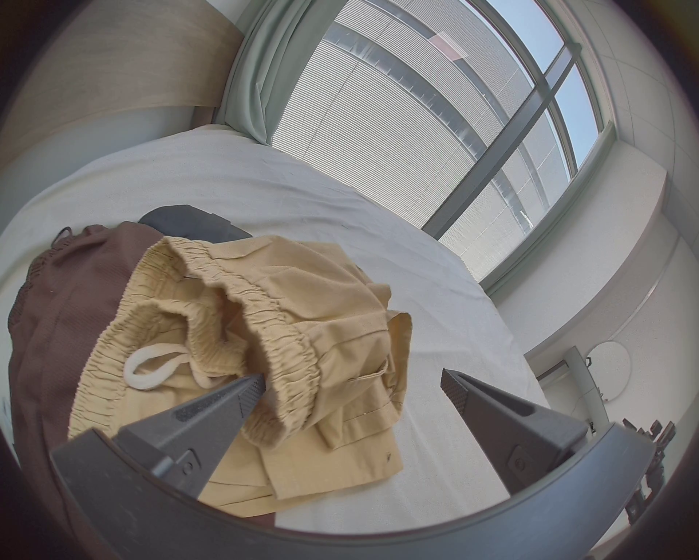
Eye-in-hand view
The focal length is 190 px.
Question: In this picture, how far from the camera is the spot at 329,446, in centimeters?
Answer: Approx. 14.5 centimeters

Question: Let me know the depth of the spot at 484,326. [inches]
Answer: Approx. 26.0 inches

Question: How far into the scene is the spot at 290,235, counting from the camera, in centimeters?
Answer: Approx. 35.3 centimeters

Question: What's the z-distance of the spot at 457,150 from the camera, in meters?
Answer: Approx. 1.045 meters

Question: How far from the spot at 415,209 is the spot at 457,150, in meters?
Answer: Approx. 0.538 meters

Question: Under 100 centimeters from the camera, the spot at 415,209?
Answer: No

